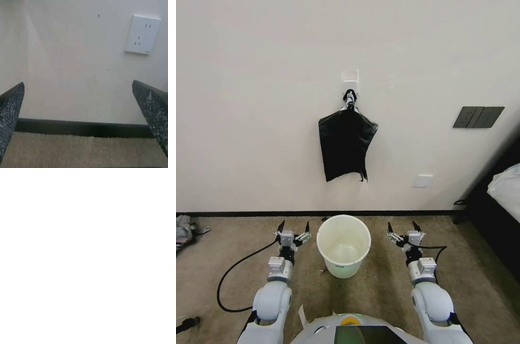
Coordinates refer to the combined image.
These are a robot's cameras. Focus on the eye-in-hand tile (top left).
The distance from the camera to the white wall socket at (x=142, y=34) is 16.0 inches.
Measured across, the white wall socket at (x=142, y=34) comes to 3.5 inches.
